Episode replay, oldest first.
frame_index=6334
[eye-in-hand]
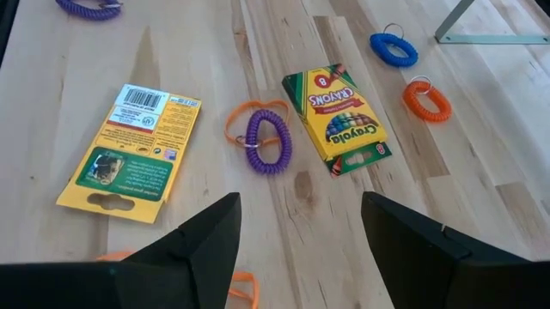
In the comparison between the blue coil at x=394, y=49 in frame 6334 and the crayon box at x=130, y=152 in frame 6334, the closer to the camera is the crayon box.
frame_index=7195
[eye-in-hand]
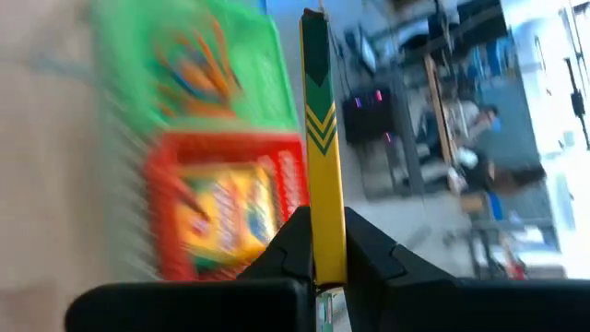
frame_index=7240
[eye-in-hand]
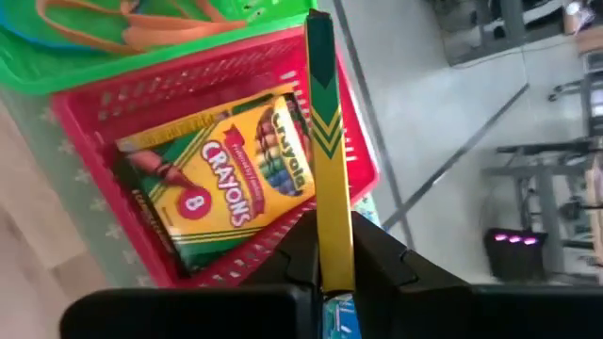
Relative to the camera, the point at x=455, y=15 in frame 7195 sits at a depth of 324.9 cm.
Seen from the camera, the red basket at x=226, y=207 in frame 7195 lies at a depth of 23.7 cm.
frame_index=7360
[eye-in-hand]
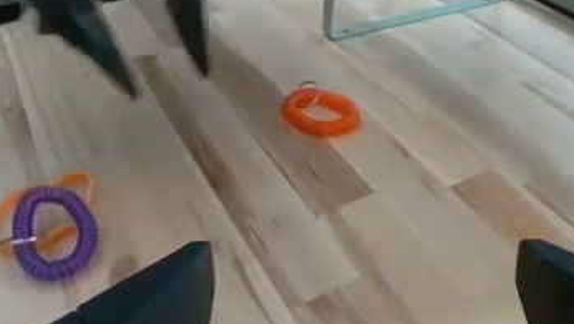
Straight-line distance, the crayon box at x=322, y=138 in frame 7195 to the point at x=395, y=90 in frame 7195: 275.1 cm.
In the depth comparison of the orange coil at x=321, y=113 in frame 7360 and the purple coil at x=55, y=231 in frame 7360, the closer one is the purple coil.
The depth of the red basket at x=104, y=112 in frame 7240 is 14.4 cm.
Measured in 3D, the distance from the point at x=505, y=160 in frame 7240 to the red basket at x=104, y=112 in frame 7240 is 302.8 cm.
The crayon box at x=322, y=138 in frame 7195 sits 8.7 cm from the camera.
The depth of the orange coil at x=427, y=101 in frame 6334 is 31.4 cm.
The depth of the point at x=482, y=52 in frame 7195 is 315.0 cm.
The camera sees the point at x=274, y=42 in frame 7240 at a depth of 16.4 cm.
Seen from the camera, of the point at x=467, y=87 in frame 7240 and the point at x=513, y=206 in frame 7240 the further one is the point at x=513, y=206 in frame 7240.
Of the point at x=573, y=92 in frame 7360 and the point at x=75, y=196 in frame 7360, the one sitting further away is the point at x=573, y=92 in frame 7360.
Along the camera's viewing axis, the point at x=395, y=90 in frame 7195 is 263.3 cm out.
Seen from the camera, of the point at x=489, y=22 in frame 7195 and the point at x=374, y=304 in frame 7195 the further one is the point at x=489, y=22 in frame 7195.
